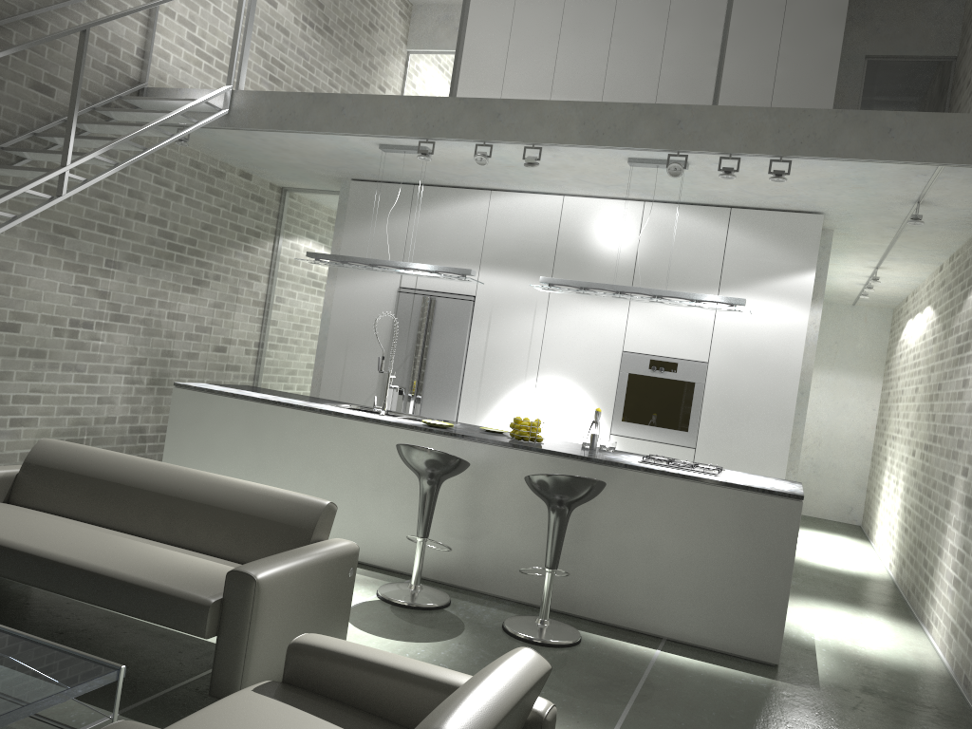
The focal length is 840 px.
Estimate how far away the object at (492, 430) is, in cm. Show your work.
Opposite edges: (479, 428), (506, 432)
True span: about 19.6 cm
Span in the image = sqrt((506 - 479)^2 + (432 - 428)^2) = 27 px
Depth = focal length * true span / span in the image = 840 * 19.6 / 27 = 609.8 cm
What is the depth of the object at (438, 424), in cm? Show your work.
Opposite edges: (422, 421), (454, 425)
True span: about 21.6 cm
Span in the image = sqrt((454 - 422)^2 + (425 - 421)^2) = 32 px
Depth = focal length * true span / span in the image = 840 * 21.6 / 32 = 567.0 cm
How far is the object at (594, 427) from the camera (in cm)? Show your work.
Opposite edges: (601, 409), (589, 449)
True span: about 28.3 cm
Span in the image = sqrt((601 - 589)^2 + (449 - 409)^2) = 42 px
Depth = focal length * true span / span in the image = 840 * 28.3 / 42 = 566.0 cm
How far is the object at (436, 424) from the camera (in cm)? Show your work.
Opposite edges: (422, 422), (453, 426)
True span: about 21.3 cm
Span in the image = sqrt((453 - 422)^2 + (426 - 422)^2) = 31 px
Depth = focal length * true span / span in the image = 840 * 21.3 / 31 = 577.2 cm
